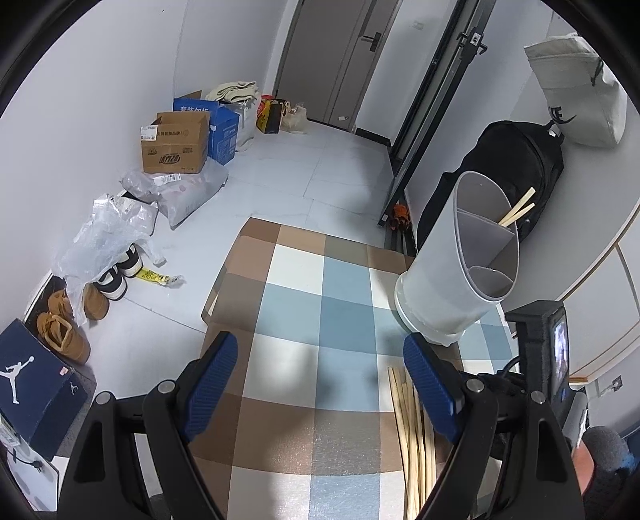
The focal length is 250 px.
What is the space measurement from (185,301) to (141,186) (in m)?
0.523

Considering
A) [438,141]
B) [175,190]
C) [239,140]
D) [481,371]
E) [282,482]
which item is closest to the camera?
[282,482]

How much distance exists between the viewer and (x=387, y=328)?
0.882 ft

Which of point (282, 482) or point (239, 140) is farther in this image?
point (239, 140)

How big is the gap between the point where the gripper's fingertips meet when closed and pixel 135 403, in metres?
0.096

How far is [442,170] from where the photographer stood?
938mm

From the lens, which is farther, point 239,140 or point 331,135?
point 331,135

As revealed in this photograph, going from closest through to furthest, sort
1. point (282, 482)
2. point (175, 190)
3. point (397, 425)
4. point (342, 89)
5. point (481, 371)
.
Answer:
point (282, 482) < point (397, 425) < point (481, 371) < point (175, 190) < point (342, 89)

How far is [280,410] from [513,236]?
0.303m

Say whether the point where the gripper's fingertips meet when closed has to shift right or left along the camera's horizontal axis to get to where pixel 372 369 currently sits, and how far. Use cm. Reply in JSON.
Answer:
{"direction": "right", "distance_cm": 5.3}

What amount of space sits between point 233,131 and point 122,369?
1147 millimetres

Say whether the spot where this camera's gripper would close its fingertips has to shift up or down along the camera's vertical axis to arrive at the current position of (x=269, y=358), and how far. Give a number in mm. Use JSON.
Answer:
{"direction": "down", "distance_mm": 42}

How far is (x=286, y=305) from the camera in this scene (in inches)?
9.94

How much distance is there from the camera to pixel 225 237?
2.768 ft

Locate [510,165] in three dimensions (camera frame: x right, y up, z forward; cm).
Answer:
(36.7, 20.7, 33.4)

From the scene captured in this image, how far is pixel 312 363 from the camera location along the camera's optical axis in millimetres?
218

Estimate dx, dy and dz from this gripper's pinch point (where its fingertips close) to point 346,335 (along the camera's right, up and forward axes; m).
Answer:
(0.028, -0.030, 0.118)

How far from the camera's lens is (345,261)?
0.320 meters

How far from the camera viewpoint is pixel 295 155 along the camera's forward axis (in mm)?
1408

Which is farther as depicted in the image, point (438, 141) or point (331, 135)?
point (331, 135)

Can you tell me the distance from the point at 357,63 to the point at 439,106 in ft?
5.051

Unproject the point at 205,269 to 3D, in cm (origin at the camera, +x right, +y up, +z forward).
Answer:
(-36.8, 1.4, 73.7)

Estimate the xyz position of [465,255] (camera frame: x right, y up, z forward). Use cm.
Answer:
(16.1, 1.9, 24.0)

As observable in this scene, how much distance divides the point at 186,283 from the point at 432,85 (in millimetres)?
2051

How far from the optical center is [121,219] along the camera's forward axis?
59.2cm

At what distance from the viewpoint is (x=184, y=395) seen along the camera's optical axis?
65 millimetres

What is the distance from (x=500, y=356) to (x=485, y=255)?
17.0cm
